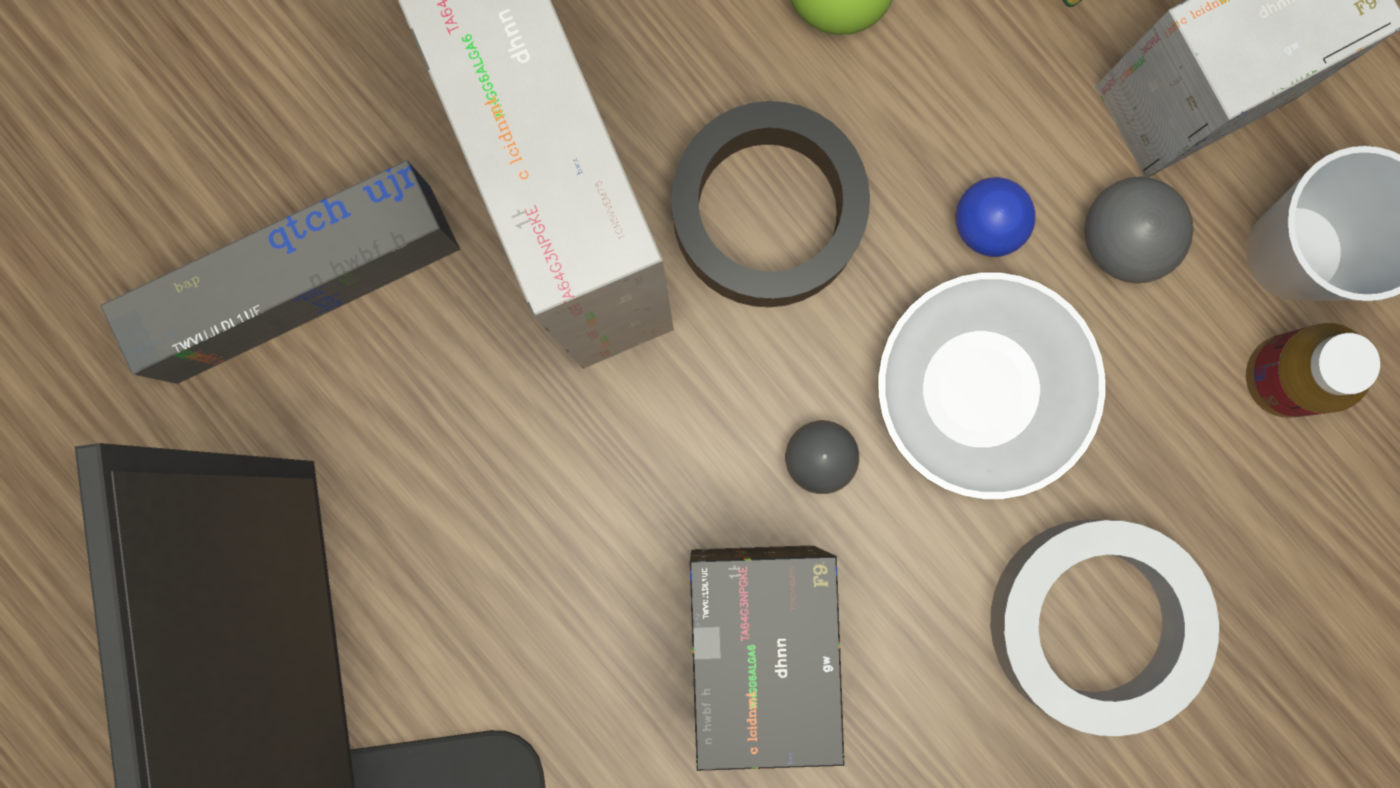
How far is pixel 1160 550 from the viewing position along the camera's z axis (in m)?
0.959

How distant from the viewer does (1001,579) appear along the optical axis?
99.8cm

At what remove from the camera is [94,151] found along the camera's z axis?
40.10 inches

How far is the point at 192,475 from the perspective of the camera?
0.682 meters

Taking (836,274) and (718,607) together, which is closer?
(718,607)

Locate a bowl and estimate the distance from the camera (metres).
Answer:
(992, 385), 1.008 metres

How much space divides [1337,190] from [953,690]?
33.4 centimetres

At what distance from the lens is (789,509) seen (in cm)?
100.8

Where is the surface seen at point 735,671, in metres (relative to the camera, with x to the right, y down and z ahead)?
(0.016, 0.125, 0.833)

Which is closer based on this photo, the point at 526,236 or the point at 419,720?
the point at 526,236

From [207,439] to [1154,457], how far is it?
0.518m

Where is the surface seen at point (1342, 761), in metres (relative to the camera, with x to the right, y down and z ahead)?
(0.348, 0.199, 1.001)

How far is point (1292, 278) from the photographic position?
94.0cm

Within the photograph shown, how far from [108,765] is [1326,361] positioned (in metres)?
0.672

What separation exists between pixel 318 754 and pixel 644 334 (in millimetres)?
277

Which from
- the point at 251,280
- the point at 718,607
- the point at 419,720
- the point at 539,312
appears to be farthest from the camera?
the point at 419,720

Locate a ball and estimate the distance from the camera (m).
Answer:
(822, 457), 0.970 m

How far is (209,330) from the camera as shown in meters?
0.930

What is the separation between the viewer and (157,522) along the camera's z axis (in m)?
0.630
